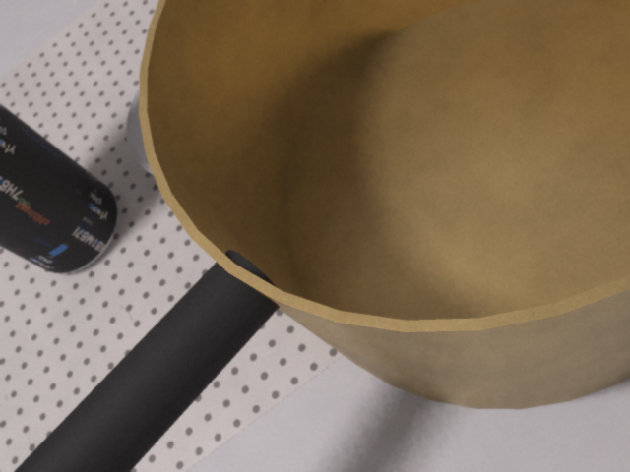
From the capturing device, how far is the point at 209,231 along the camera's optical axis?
0.710ft

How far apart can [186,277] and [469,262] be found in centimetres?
13.2

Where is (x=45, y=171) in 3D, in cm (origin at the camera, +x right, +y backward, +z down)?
(-11.8, -31.1, -2.8)

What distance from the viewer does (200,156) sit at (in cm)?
25.6

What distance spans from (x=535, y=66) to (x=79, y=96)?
0.828 ft

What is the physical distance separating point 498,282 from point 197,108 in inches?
5.27

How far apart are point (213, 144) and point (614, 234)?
15.7 cm

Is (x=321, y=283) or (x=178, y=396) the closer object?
(x=178, y=396)

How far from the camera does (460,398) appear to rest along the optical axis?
0.252 metres

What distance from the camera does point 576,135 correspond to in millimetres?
294

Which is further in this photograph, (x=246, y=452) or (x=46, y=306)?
(x=46, y=306)

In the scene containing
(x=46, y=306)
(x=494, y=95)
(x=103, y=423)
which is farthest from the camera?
(x=46, y=306)

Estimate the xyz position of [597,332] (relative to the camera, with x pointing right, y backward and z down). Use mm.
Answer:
(72, -181, 25)

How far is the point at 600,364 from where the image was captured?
216 mm

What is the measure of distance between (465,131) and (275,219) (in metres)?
0.092

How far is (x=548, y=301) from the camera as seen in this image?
27.1 centimetres

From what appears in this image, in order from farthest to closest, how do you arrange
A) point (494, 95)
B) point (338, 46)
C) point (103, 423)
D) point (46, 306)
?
1. point (46, 306)
2. point (338, 46)
3. point (494, 95)
4. point (103, 423)

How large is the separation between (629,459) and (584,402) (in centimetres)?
2.3

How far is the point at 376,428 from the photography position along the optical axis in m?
0.278

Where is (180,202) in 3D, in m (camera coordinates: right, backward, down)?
(-0.040, -0.211, -0.010)

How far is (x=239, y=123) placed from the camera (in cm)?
29.4

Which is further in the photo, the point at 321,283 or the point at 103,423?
the point at 321,283

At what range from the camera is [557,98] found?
0.303m
